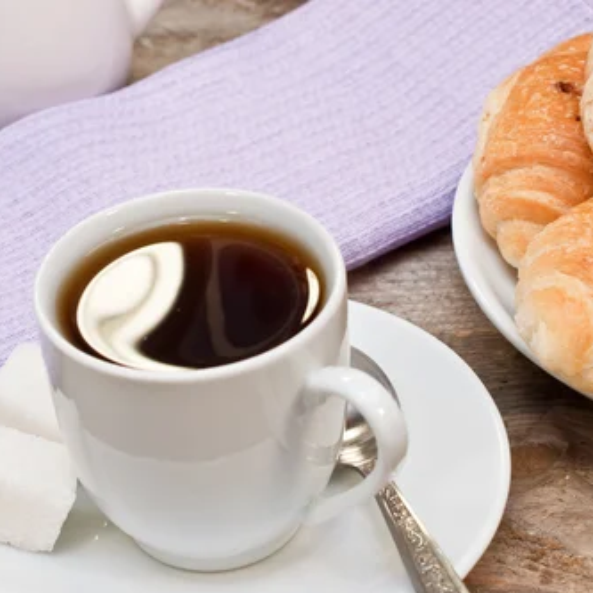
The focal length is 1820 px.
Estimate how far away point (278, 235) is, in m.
0.475
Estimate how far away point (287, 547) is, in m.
0.469
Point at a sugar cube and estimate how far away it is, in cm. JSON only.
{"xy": [11, 487], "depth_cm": 46.3}
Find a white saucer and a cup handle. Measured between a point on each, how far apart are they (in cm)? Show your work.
White saucer: pixel (284, 586), depth ~ 45.4 cm
Cup handle: pixel (378, 424), depth ~ 42.8 cm
Difference in the image plane ~ 4.7 cm
Depth difference = 45.4 - 42.8 = 2.6 cm
Distance = sqrt(difference in the image plane**2 + depth difference**2) = sqrt(4.7**2 + 2.6**2) = 5.4 cm
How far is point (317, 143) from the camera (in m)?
0.649
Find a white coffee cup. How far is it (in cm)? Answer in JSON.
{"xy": [216, 417], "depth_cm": 42.7}
